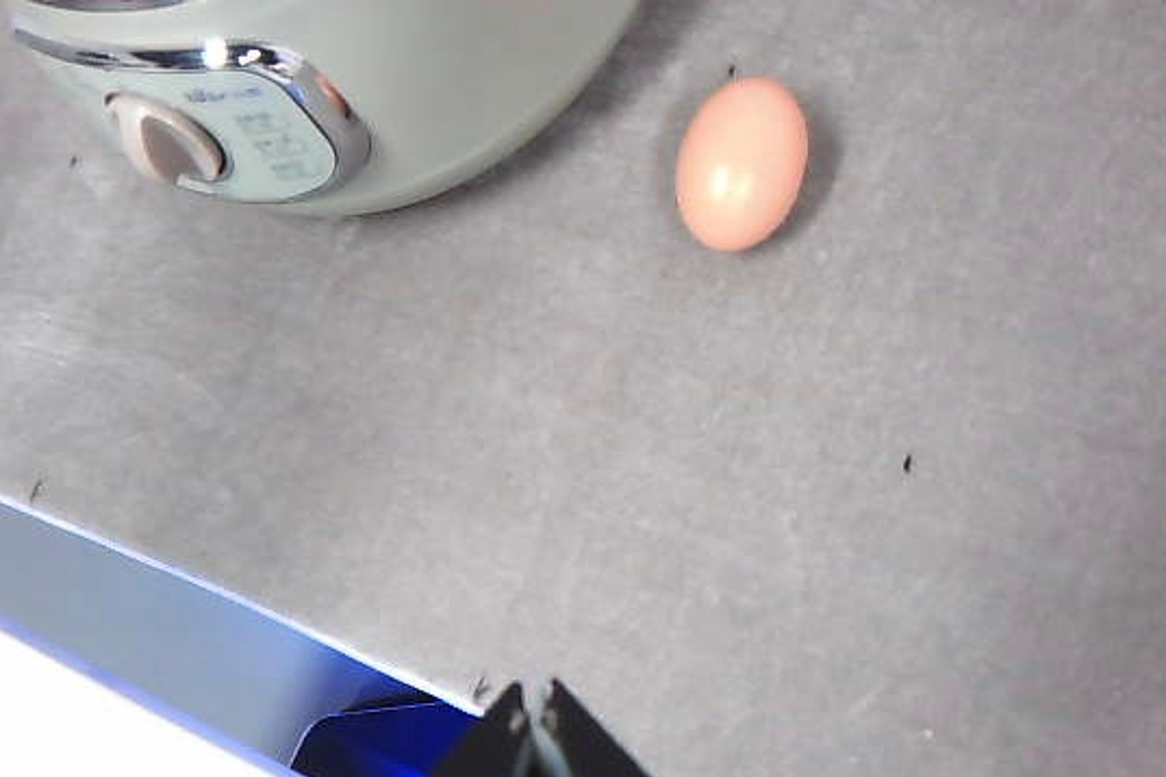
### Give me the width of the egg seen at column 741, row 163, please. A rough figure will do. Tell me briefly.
Something like 0.04 meters.

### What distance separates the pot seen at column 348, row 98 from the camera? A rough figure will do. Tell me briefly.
Around 0.31 meters.

